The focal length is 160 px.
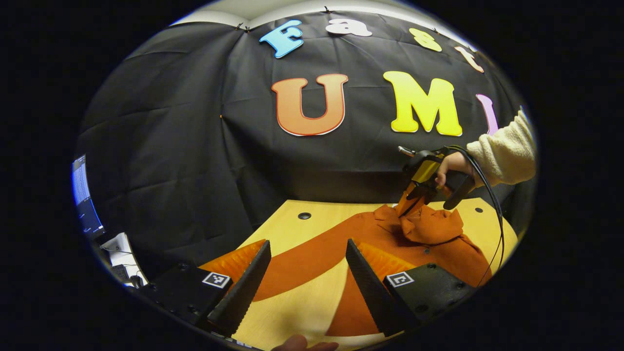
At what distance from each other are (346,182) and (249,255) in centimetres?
55.0

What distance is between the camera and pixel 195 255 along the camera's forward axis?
0.548 m

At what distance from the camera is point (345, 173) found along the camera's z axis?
0.598 meters

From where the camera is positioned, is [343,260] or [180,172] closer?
[343,260]

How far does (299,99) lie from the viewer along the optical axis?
56.1 centimetres

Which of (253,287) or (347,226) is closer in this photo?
(253,287)

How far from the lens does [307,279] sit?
0.941 ft

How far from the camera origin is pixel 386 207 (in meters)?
0.571

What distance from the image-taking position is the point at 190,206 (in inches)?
21.66

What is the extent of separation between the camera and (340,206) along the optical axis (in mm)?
659

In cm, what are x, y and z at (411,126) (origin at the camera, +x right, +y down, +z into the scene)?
(36.9, -21.8, 45.7)

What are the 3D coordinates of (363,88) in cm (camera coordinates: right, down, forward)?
(20.2, -39.1, 48.1)

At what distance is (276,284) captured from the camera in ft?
0.893

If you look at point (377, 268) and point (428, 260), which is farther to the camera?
point (428, 260)

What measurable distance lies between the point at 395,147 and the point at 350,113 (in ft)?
0.723

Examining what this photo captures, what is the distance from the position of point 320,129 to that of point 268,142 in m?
0.224

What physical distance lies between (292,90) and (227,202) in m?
0.658

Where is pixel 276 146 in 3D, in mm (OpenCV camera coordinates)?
(-141, -152, 623)

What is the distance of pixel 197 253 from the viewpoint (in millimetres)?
560

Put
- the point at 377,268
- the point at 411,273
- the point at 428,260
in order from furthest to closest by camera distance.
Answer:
the point at 428,260 → the point at 377,268 → the point at 411,273

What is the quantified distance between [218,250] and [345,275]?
707mm

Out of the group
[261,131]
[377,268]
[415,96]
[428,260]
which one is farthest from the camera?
[261,131]

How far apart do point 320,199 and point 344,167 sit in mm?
218
